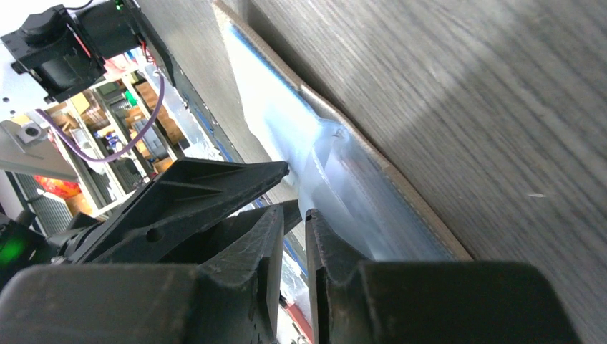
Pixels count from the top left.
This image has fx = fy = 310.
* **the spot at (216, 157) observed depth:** 50.0 centimetres
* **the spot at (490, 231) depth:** 8.4 centimetres
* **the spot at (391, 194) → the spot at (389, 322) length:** 8.1 centimetres
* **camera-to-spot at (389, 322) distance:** 3.1 centimetres
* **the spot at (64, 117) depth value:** 384.4 centimetres
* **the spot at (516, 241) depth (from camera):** 7.8 centimetres
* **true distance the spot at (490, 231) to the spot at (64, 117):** 487.5 centimetres
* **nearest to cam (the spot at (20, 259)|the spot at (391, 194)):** the spot at (391, 194)
